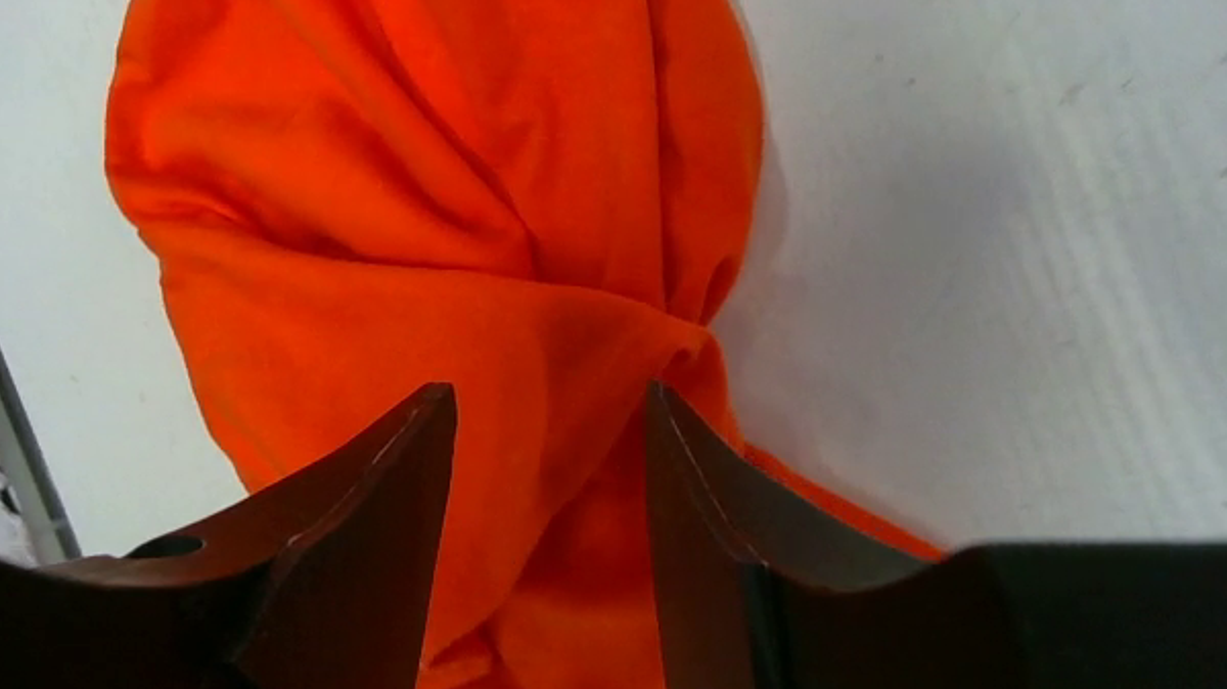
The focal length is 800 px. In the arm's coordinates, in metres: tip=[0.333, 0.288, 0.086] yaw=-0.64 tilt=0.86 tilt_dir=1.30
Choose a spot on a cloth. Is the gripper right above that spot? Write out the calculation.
Cloth: pixel (438, 109)
Going straight down, the gripper lands at: (590, 384)
Gap right in the picture ≈ -0.050 m
Gap up in the picture ≈ 0.062 m
Picture right, in the arm's axes = (cos(yaw), sin(yaw)) = (cos(-0.64), sin(-0.64)) = (0.802, -0.597)
Picture up, in the arm's axes = (-sin(yaw), cos(yaw)) = (0.597, 0.802)
Move = gap right × picture right + gap up × picture up = -0.050 × (0.802, -0.597) + 0.062 × (0.597, 0.802) = (-0.003, 0.080) m
Goal = tip + move = (0.333, 0.288) + (-0.003, 0.080) = (0.330, 0.368) m
Length of the move = √((-0.003)² + 0.080²) = 0.080 m
Lined up (within 0.02 m)? 0.080 ≥ 0.02, so no
